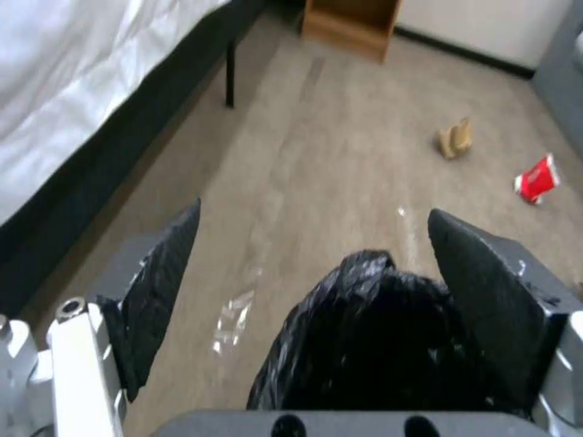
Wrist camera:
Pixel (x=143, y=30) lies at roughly 0.33 metres from the camera.
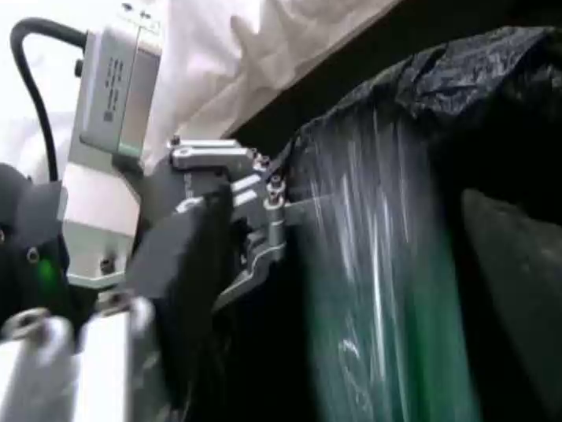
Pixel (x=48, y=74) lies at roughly 0.43 metres from the camera.
